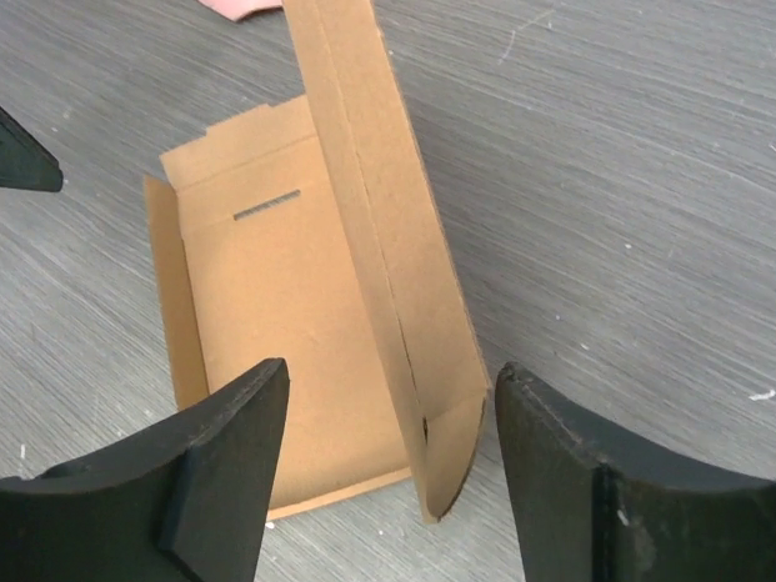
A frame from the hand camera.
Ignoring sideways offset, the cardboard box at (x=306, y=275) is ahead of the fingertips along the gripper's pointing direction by 15.5 centimeters.
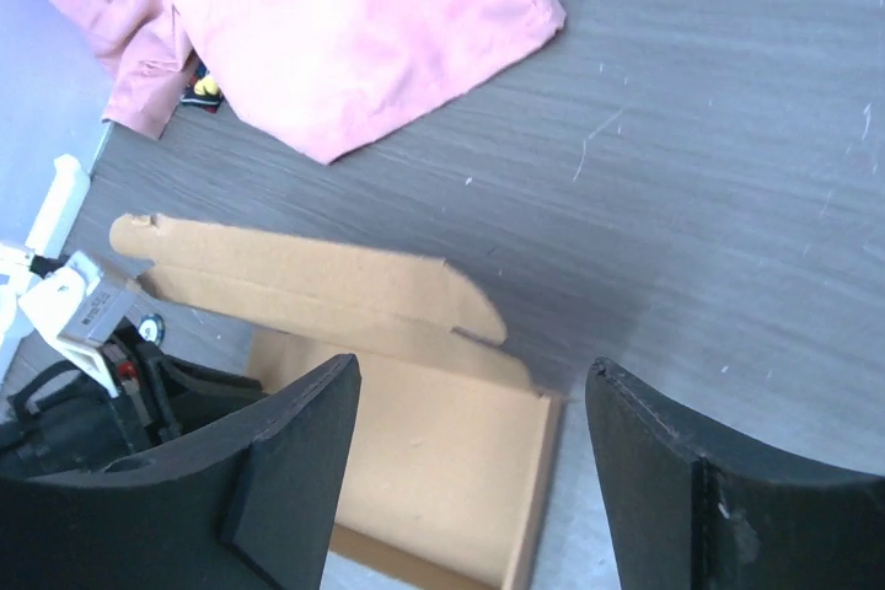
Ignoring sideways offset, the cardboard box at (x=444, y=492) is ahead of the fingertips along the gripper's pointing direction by 5.0 centimeters.
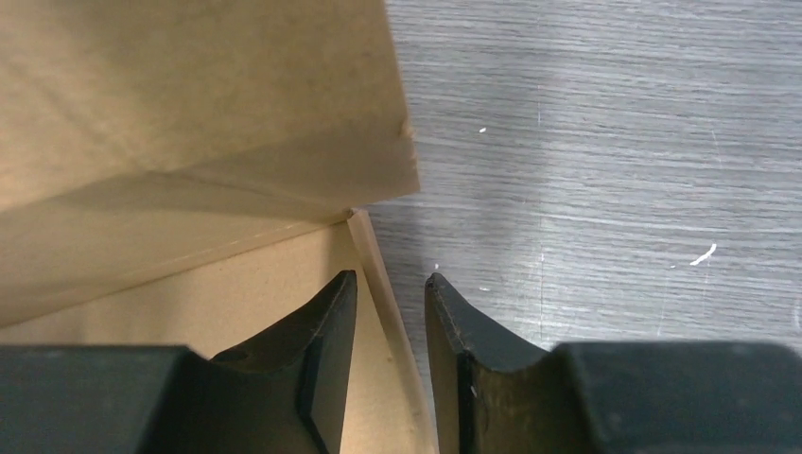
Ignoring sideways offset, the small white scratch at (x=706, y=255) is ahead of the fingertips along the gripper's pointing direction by 1.4 centimeters.
